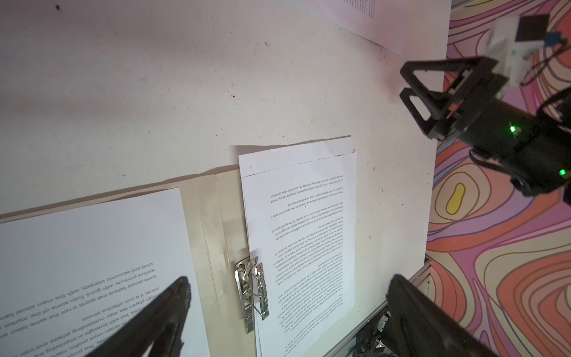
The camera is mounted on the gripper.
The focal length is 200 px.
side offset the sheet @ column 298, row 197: right by 0.8 inches
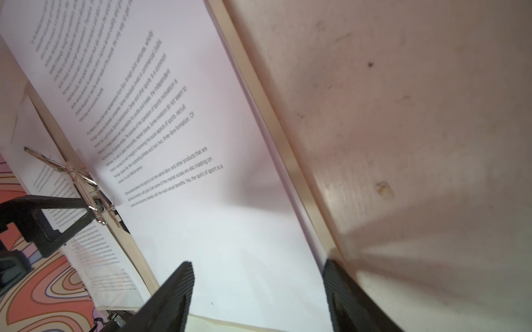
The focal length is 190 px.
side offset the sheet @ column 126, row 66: left by 3.3 inches
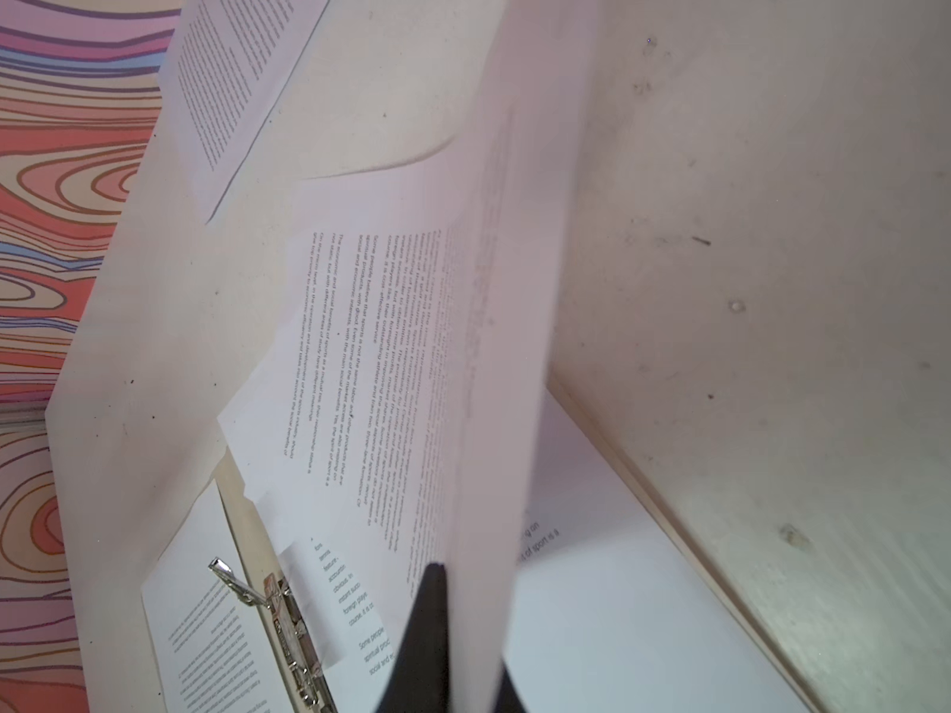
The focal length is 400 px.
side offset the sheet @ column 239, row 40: left by 6.3 inches
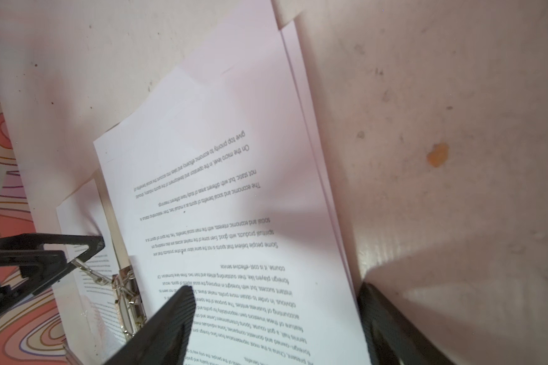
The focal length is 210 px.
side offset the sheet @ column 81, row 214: left by 10.6 inches
